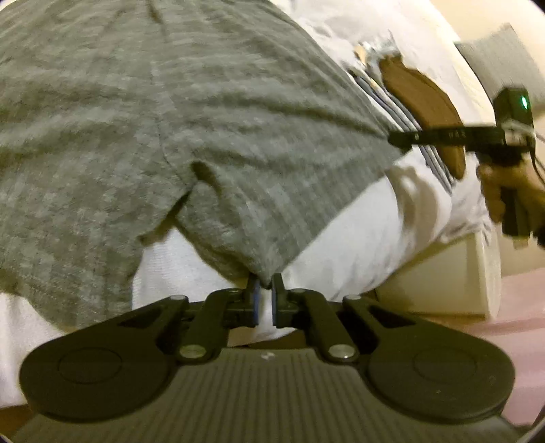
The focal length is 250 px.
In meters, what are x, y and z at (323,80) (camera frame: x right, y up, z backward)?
(0.055, 0.145, -0.246)

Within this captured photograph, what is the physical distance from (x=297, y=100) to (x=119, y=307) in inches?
8.58

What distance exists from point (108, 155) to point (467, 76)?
117.6cm

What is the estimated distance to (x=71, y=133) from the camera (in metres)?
0.114

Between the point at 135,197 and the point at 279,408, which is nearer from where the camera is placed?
the point at 279,408

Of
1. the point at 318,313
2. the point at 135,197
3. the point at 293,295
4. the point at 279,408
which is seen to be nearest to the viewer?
the point at 279,408

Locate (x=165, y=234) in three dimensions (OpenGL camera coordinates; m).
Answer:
(-0.065, -0.012, -0.144)

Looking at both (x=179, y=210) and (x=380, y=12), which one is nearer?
(x=179, y=210)

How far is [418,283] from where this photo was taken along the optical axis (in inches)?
32.46

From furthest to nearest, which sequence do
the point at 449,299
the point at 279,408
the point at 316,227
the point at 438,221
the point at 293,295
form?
the point at 449,299
the point at 438,221
the point at 316,227
the point at 293,295
the point at 279,408

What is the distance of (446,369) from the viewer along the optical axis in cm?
4.4

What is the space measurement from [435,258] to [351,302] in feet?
2.824

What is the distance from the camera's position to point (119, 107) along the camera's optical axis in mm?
130

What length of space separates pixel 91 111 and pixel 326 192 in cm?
19.2

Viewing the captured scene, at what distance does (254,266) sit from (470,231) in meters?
0.790

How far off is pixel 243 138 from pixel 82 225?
0.403 feet

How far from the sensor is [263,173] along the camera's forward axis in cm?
18.1

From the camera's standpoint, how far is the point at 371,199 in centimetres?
25.8

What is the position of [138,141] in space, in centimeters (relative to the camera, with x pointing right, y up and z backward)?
(-8.1, 4.4, -13.5)

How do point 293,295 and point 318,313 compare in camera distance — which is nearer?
point 318,313

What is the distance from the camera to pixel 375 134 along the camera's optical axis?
0.268m

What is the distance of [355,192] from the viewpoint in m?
0.240

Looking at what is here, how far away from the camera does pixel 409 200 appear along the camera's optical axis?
1.017ft
